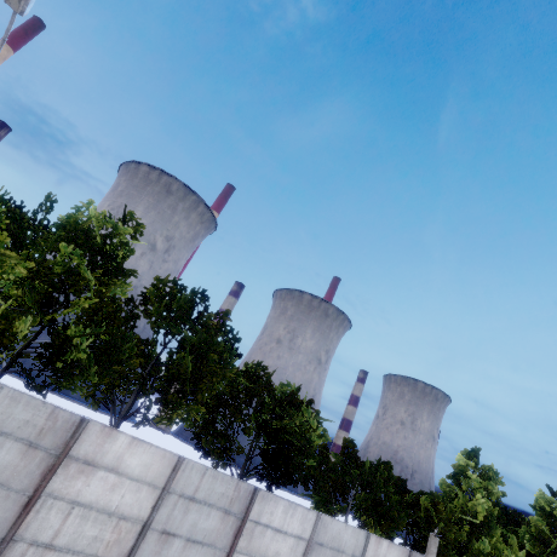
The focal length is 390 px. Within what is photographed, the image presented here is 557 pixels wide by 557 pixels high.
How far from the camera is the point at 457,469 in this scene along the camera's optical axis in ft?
86.7

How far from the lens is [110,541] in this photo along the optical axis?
36.5 feet

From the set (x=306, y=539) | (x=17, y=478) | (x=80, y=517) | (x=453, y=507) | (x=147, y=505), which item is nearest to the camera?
(x=17, y=478)

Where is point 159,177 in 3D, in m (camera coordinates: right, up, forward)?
(-23.90, 21.16, 81.91)

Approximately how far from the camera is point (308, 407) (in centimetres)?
2078

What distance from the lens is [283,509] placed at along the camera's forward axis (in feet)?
45.8

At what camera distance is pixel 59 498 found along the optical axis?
34.8 feet

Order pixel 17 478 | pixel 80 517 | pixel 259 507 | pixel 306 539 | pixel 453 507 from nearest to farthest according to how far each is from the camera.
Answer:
pixel 17 478
pixel 80 517
pixel 259 507
pixel 306 539
pixel 453 507

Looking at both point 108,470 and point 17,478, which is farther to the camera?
point 108,470

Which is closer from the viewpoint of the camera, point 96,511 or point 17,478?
point 17,478

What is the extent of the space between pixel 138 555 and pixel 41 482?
342 cm

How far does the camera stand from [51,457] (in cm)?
1046

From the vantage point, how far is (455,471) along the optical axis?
26.3 m

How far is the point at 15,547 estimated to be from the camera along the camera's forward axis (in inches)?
396

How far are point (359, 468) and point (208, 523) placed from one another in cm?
1268

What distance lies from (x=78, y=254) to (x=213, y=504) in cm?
922

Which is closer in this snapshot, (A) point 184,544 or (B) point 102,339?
(A) point 184,544

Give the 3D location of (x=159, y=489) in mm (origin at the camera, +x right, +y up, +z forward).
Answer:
(-3288, -5990, 11860)

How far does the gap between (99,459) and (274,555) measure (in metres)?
6.90

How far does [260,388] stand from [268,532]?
8616 millimetres

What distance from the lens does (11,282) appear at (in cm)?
1364

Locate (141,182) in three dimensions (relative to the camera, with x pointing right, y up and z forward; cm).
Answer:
(-2750, 2008, 8198)

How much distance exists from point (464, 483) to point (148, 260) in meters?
67.8
